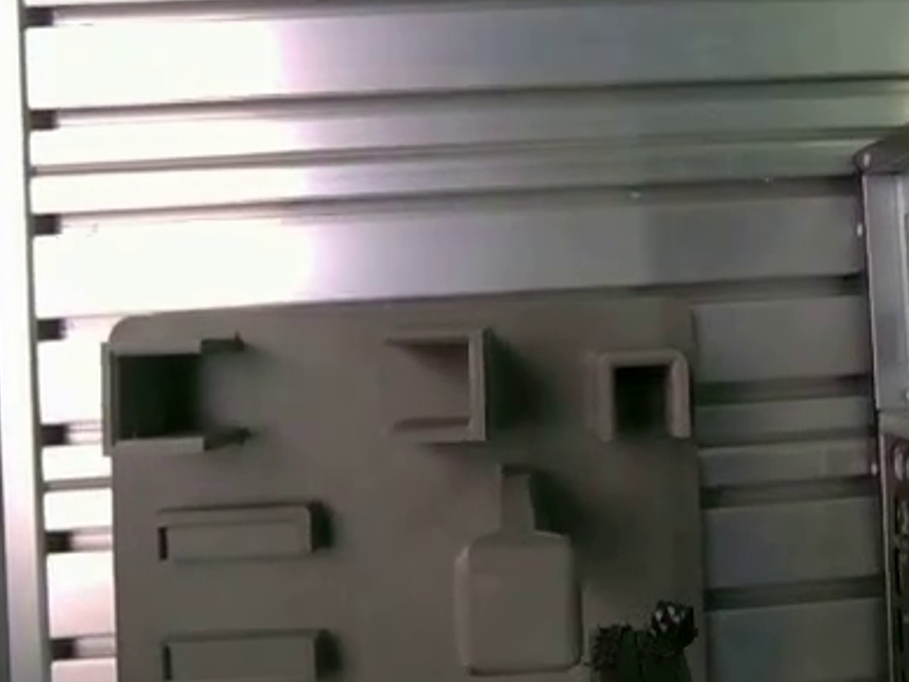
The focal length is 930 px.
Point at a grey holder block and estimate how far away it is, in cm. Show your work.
Position in the image: (640, 385)
Opposite edges: (592, 397), (690, 394)
Span in pixels = sqrt((690 - 592)**2 + (397 - 394)**2) = 98 px
True span ~ 3.3 cm
Distance = focal length * true span / span in pixels = 930 * 3.3 / 98 = 31.3 cm
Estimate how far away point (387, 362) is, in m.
0.347
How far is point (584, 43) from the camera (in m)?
0.363
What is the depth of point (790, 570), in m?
0.362
